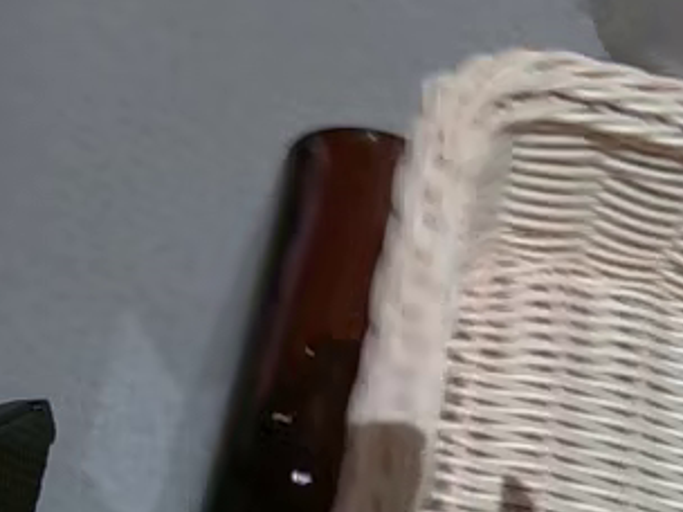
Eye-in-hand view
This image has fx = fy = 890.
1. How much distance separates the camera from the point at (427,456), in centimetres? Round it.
Roughly 18 cm.
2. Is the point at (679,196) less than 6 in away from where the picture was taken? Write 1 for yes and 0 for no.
0
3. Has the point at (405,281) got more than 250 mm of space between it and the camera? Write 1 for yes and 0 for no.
0
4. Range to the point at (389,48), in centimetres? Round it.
Roughly 72 cm.
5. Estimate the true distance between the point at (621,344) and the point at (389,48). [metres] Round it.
Roughly 0.50 m.
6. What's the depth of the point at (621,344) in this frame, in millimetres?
Roughly 258 mm.
